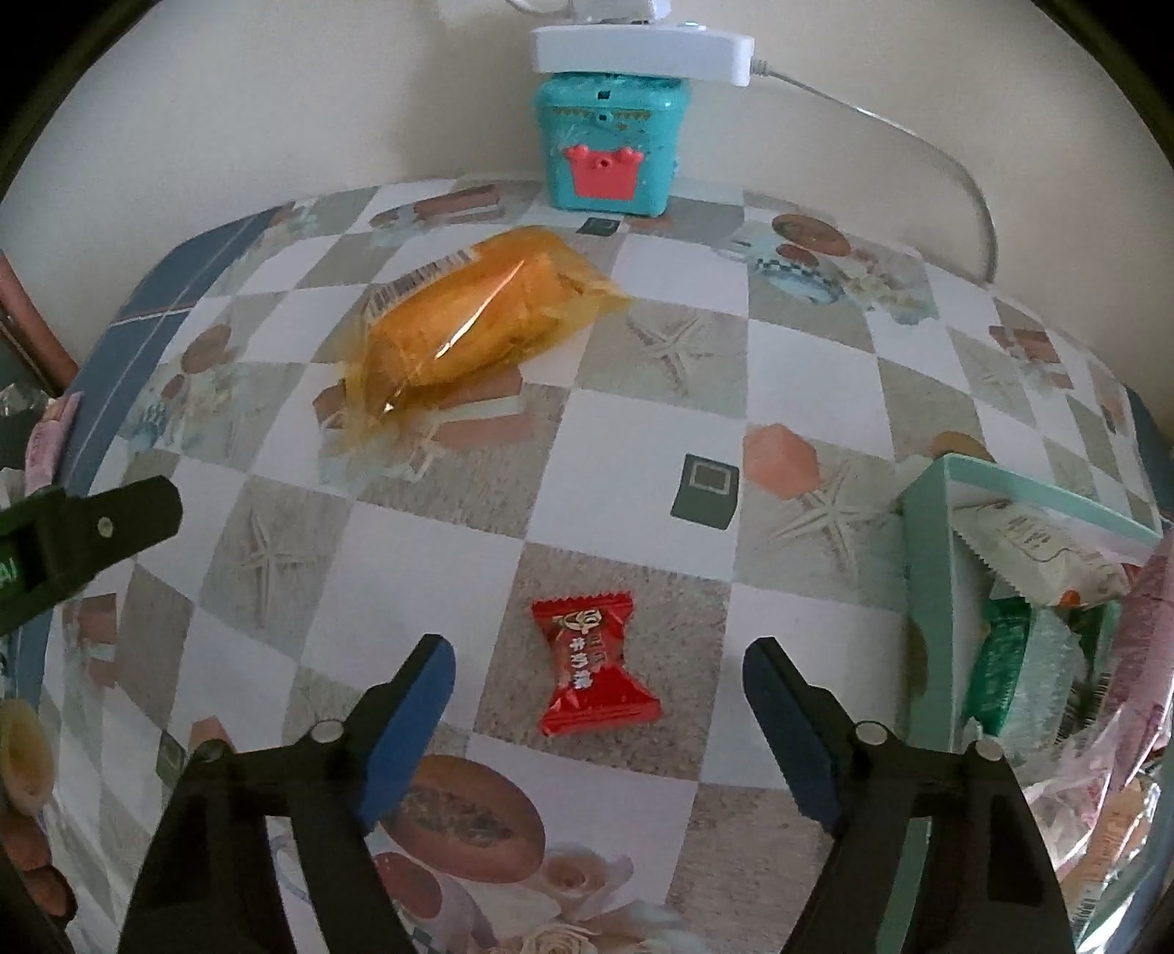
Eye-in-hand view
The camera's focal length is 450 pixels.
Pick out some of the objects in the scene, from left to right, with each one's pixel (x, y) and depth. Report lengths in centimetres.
orange packaged snack: [499, 303]; 14.0 cm
red wrapped candy: [593, 690]; 10.5 cm
green storage box: [949, 585]; 10.2 cm

